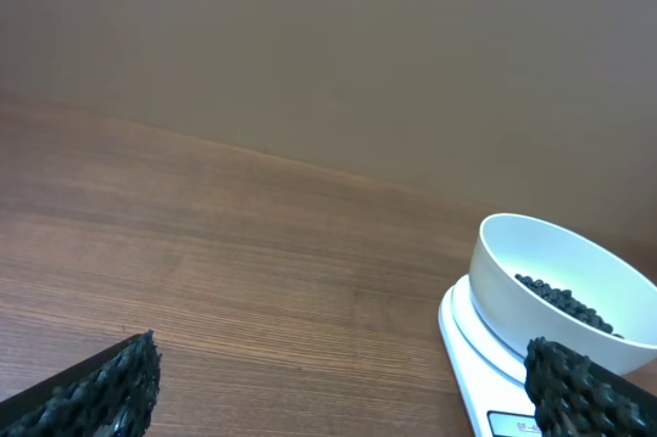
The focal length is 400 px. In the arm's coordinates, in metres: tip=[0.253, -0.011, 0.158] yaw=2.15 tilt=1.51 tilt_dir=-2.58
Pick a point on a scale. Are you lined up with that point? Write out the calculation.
Scale: at (490, 370)
Going straight down, the gripper lands: below the image
Offset right in the image ≈ 0.153 m
Offset up in the image ≈ 0.144 m
Image right, in the arm's axes = (cos(yaw), sin(yaw)) = (cos(2.15), sin(2.15)) = (-0.547, 0.837)
Image up, in the arm's axes = (-sin(yaw), cos(yaw)) = (-0.837, -0.547)
Move = offset right · image right + offset up · image up = 0.153 · (-0.547, 0.837) + 0.144 · (-0.837, -0.547) = (-0.204, 0.049) m
Target = tip + move = (0.253, -0.011) + (-0.204, 0.049) = (0.049, 0.038) m
Length of the move = √((-0.204)² + 0.049²) = 0.210 m
Lined up (within 0.02 m)? 0.210 ≥ 0.02, so no
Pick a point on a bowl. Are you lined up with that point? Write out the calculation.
Bowl: at (525, 247)
Going straight down, the gripper lands: below the image
Offset right in the image ≈ 0.208 m
Offset up in the image ≈ 0.268 m
Image right, in the arm's axes = (cos(yaw), sin(yaw)) = (cos(2.15), sin(2.15)) = (-0.547, 0.837)
Image up, in the arm's axes = (-sin(yaw), cos(yaw)) = (-0.837, -0.547)
Move = offset right · image right + offset up · image up = 0.208 · (-0.547, 0.837) + 0.268 · (-0.837, -0.547) = (-0.338, 0.027) m
Target = tip + move = (0.253, -0.011) + (-0.338, 0.027) = (-0.085, 0.016) m
Length of the move = √((-0.338)² + 0.027²) = 0.339 m
Lined up (within 0.02 m)? 0.339 ≥ 0.02, so no
